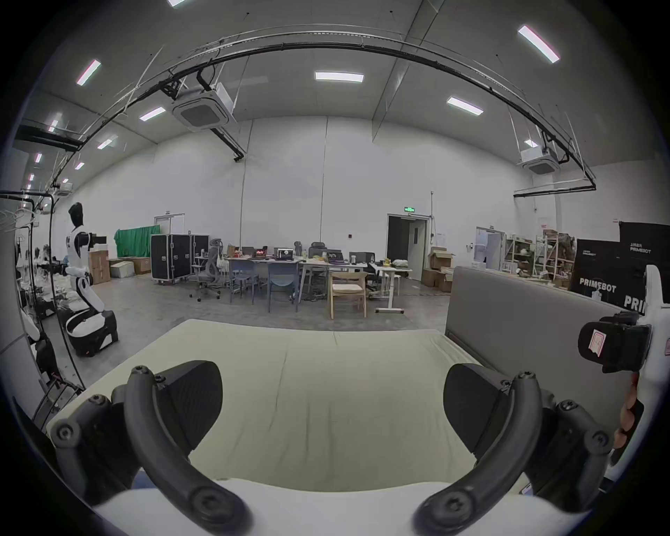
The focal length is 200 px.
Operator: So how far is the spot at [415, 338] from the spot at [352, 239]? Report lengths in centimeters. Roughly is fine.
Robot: 500 cm
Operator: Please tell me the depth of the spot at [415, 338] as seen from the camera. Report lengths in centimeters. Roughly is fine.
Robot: 126 cm
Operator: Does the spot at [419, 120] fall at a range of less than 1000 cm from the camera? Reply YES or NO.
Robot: YES
